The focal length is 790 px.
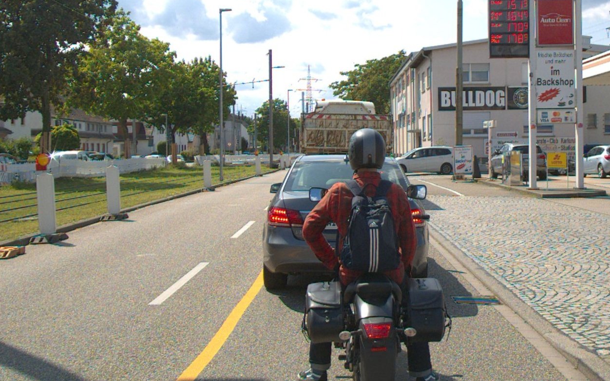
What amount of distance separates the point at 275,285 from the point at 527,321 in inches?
111

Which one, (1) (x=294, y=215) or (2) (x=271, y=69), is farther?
(2) (x=271, y=69)

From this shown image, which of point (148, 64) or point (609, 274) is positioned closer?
point (609, 274)

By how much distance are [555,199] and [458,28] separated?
16.2m

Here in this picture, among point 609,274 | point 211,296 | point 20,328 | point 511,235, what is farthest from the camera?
point 511,235

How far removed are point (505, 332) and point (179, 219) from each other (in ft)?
40.2

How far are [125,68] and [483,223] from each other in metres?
42.8

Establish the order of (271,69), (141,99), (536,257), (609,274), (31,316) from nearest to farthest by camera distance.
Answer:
(31,316)
(609,274)
(536,257)
(141,99)
(271,69)

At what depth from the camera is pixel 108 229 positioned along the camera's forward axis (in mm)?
16793

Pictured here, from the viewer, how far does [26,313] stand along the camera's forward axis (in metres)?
7.97

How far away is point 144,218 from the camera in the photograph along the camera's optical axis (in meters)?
19.0

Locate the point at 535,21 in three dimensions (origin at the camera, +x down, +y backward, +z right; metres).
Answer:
(-5.25, -24.94, 7.48)

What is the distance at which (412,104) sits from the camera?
207 feet

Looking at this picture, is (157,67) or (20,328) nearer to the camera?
(20,328)

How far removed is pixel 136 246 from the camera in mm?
13329

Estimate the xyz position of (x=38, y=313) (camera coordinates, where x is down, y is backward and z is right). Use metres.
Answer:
(1.14, -7.98, -2.60)

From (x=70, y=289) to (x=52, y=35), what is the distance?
105ft

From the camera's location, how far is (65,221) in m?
17.7

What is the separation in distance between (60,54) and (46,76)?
7.38 ft

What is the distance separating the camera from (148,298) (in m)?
8.46

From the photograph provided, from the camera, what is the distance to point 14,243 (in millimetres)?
13648

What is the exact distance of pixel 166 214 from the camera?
19779 millimetres

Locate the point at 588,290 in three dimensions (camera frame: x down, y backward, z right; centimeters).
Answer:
(102, -831, 305)
